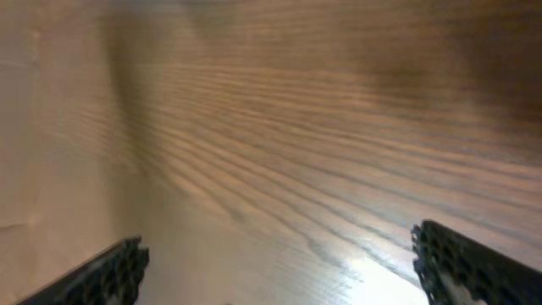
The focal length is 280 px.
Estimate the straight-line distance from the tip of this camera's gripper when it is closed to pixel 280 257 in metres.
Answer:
0.134

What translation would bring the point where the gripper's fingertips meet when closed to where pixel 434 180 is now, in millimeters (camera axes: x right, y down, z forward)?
(92, -18, 57)

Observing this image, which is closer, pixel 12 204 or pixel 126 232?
pixel 126 232

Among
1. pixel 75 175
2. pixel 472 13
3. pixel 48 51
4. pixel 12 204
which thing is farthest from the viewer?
pixel 12 204

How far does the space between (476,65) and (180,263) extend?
0.311 metres

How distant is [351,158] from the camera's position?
7.13 inches

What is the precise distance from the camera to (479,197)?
140 millimetres

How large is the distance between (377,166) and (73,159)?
54.2 centimetres

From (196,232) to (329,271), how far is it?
14.8 centimetres

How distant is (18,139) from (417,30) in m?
0.821

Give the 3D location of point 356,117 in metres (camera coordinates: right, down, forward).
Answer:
(0.057, -0.022, 0.177)

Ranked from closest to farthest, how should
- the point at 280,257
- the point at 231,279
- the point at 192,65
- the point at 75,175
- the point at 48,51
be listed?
the point at 280,257, the point at 231,279, the point at 192,65, the point at 75,175, the point at 48,51

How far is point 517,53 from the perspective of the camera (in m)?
0.129

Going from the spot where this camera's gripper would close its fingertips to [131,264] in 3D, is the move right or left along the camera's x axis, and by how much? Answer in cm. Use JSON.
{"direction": "left", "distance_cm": 4.6}

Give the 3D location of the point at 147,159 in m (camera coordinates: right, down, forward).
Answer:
(-0.149, 0.011, 0.340)

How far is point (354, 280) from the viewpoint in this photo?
0.597 ft

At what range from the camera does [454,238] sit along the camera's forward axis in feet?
0.244

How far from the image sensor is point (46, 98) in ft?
1.956

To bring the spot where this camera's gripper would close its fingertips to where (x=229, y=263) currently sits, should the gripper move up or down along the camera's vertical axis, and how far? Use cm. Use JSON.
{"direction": "down", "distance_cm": 6.9}

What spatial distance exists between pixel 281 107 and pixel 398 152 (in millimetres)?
91

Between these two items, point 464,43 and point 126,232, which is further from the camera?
point 126,232

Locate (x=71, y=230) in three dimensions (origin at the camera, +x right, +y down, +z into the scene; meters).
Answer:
(-0.378, 0.153, 0.523)

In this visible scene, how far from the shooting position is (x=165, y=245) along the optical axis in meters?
0.321

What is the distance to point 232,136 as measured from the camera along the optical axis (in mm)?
248

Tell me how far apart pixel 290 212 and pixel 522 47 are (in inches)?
6.45

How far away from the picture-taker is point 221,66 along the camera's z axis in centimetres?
25.4

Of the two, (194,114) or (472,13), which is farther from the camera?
(194,114)
